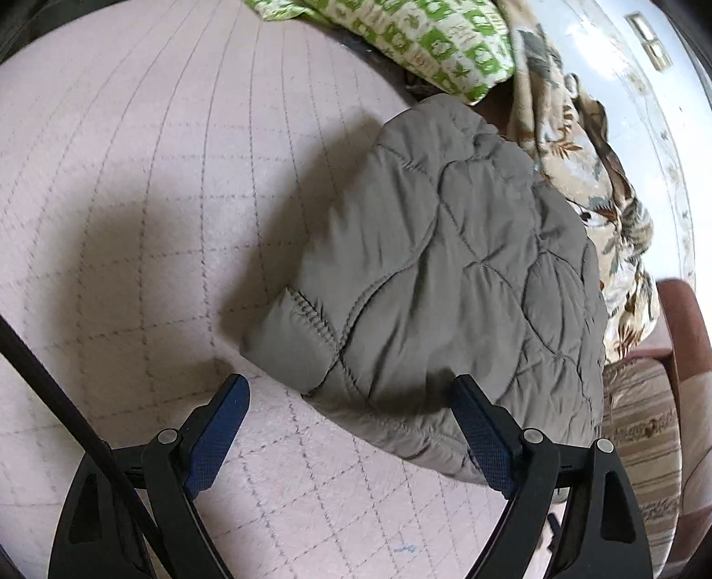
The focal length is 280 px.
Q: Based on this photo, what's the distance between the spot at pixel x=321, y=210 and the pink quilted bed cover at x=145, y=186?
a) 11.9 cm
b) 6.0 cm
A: a
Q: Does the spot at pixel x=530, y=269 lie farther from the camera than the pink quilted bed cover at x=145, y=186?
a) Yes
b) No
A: a
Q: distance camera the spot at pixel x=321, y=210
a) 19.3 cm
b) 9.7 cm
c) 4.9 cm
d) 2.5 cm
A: a
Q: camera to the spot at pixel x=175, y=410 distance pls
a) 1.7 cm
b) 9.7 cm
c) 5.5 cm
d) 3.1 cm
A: b
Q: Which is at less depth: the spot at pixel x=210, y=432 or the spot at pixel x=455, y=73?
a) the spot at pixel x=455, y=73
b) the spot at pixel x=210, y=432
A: b
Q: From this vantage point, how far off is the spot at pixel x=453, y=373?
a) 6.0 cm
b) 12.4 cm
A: b
